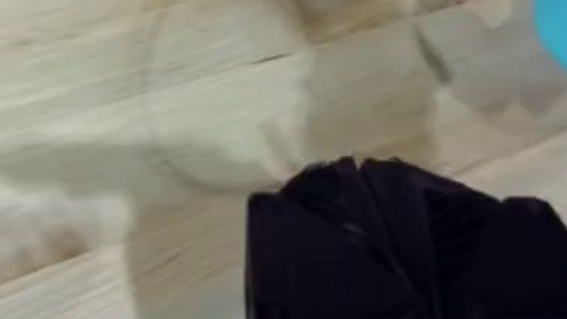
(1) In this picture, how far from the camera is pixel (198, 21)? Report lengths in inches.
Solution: Looking through the camera, pixel (198, 21) is about 15.4 inches away.
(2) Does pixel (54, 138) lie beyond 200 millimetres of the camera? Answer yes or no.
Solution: yes
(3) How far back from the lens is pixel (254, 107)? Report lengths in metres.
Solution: Pixel (254, 107) appears at a camera distance of 0.400 metres.
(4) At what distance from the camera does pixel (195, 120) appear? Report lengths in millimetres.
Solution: Seen from the camera, pixel (195, 120) lies at a depth of 383 millimetres.
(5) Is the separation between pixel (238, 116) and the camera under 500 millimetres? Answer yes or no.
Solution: yes
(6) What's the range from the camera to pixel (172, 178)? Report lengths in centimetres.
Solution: Measured from the camera, pixel (172, 178) is 37.4 centimetres away.
